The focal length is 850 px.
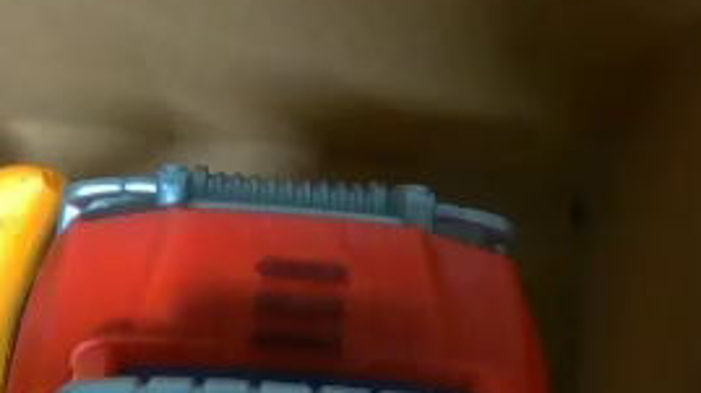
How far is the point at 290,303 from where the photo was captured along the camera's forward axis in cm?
7.8

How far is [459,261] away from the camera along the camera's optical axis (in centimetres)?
8.4

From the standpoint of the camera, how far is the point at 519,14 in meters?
0.137

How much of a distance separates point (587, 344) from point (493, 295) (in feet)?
0.328

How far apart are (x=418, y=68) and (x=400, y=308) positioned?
85mm

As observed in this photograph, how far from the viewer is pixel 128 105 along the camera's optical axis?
0.186 meters

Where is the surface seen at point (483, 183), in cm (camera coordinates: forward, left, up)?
(18.9, -2.8, 0.3)

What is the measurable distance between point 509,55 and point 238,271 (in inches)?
3.35

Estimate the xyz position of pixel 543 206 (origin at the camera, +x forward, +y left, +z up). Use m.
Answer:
(0.187, -0.041, -0.002)

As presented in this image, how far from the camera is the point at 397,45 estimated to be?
0.493ft

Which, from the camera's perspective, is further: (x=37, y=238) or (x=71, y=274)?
(x=37, y=238)

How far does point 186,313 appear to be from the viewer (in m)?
0.076

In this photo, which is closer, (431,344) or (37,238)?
(431,344)

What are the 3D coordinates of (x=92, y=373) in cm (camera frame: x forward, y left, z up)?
(7.3, 2.3, -1.6)

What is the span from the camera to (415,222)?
8.6 centimetres

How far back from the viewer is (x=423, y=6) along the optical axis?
5.46 inches

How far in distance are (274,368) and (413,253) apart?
18 millimetres

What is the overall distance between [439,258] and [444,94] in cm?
8.4

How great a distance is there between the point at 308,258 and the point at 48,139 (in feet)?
0.459

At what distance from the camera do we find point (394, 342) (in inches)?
3.05
